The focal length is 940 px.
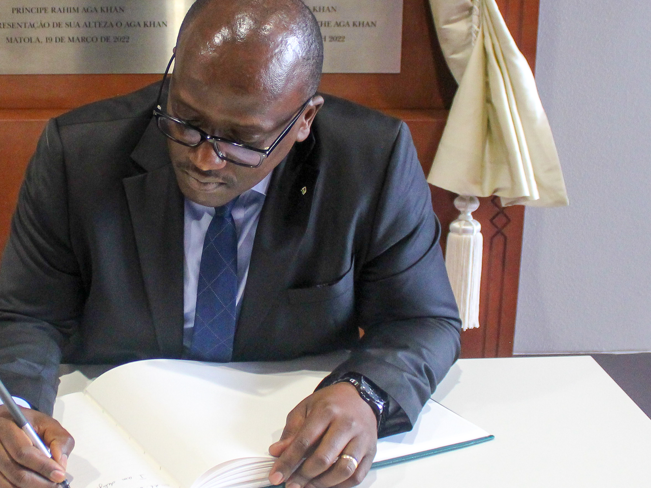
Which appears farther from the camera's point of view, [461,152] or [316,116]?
[461,152]

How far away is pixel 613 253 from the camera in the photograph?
9.56 feet

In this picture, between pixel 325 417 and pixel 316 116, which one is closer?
pixel 325 417

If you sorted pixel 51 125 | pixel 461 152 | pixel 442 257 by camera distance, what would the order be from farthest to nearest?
pixel 461 152 → pixel 442 257 → pixel 51 125

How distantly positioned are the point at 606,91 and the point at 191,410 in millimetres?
1841

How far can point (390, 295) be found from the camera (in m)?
1.63

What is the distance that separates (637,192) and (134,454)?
6.65 ft

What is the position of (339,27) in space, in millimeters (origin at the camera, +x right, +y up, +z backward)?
(34, 563, -2464)

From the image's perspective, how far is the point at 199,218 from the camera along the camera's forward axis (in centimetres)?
158

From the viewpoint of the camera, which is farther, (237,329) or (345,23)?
(345,23)

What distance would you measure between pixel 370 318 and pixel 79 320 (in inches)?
20.1

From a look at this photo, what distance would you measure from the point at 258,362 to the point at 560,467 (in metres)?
0.50

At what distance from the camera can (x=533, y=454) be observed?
1.38m

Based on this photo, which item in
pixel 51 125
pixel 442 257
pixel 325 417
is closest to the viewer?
pixel 325 417

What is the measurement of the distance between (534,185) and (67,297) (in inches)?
51.4

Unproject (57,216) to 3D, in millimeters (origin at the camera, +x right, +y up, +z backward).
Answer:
(-448, 45, -1529)

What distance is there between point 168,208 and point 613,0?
1665 millimetres

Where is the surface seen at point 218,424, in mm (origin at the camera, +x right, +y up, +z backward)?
(-149, -251, -1304)

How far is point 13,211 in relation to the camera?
2.10m

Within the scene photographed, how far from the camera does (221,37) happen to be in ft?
4.21

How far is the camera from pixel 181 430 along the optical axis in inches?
50.1

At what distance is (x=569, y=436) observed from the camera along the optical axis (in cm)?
144

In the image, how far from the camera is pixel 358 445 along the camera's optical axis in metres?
1.26
